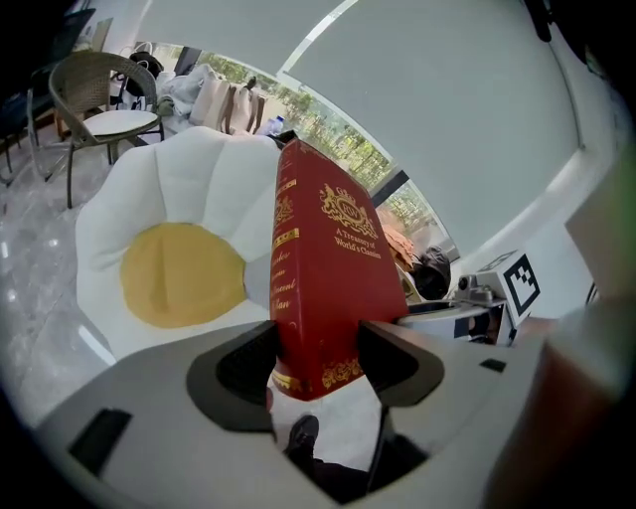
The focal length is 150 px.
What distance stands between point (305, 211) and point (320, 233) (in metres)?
0.020

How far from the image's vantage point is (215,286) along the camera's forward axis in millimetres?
407

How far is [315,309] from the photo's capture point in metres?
0.091

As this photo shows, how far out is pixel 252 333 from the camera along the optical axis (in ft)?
0.226

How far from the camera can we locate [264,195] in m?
0.447

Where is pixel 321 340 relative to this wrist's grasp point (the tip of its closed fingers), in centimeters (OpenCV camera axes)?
(-0.6, 0.1, -2.6)

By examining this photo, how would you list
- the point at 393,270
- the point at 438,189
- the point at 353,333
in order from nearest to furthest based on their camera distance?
the point at 353,333 < the point at 393,270 < the point at 438,189

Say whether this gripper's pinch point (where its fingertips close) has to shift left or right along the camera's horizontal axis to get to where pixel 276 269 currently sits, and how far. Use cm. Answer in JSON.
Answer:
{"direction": "left", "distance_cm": 3.7}

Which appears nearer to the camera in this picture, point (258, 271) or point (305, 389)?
point (305, 389)

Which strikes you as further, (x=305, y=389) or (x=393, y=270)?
(x=393, y=270)

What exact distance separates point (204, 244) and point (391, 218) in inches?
52.87

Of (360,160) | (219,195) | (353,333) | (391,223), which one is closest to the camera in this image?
(353,333)

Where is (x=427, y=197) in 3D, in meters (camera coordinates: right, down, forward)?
(0.641, -0.323, 0.746)

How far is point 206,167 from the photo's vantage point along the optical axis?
1.287 ft

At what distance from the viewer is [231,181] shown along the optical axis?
428 millimetres

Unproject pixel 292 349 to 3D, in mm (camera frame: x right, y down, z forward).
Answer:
(-15, 57, 79)

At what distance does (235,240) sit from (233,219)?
0.079m

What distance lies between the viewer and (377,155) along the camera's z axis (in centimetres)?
89.2

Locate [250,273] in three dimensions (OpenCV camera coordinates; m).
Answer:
(-0.241, 0.078, 0.502)

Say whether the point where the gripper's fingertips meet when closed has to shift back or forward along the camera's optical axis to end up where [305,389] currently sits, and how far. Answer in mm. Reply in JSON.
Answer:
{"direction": "back", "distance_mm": 41}

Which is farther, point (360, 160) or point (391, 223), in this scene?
point (391, 223)

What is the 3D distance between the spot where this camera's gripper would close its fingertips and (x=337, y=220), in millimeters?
83

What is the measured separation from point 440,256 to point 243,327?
118.1 cm

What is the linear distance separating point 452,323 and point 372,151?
1113 millimetres

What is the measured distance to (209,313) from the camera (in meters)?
0.359

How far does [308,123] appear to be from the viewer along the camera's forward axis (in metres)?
0.886

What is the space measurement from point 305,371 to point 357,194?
6.84 inches
